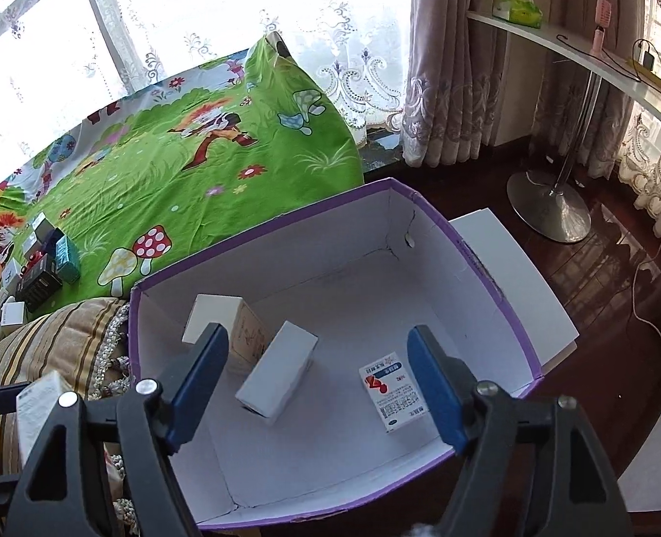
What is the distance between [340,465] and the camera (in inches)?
9.79

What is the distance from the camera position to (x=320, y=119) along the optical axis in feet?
1.181

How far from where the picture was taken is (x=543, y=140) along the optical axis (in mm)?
1156

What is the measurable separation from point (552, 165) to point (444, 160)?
0.703 meters

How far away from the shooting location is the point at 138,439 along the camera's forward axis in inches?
2.03

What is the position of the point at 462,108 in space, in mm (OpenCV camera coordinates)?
(471, -552, 872)

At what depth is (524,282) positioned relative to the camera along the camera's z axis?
1.086 ft

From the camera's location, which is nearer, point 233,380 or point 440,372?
point 440,372

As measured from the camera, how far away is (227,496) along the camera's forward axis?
0.230m

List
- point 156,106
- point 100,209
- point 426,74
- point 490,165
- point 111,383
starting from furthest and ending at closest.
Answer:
point 490,165, point 426,74, point 156,106, point 100,209, point 111,383

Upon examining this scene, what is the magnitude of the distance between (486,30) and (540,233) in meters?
0.757

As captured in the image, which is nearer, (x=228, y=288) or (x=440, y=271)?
(x=440, y=271)

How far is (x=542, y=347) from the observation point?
283mm

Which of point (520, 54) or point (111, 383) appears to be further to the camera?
point (520, 54)

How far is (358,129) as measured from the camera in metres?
1.047

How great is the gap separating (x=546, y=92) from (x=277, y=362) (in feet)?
5.087

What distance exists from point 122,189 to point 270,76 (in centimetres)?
31.4

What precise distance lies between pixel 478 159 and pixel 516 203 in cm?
29.1

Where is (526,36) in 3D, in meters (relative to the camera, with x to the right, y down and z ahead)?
(0.512, -0.571, 0.460)

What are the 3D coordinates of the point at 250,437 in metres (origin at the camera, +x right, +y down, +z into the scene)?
(-0.082, 0.180, 0.271)

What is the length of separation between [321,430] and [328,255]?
0.646 ft

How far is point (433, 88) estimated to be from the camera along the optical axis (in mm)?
792

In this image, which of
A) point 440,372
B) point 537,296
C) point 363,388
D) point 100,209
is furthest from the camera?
point 100,209
